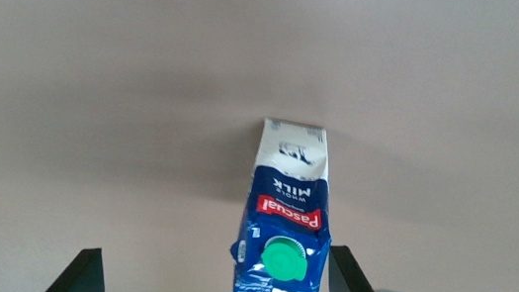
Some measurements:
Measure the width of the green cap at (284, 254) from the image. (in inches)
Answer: 1.3 in
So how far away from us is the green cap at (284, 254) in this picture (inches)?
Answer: 11.3 in
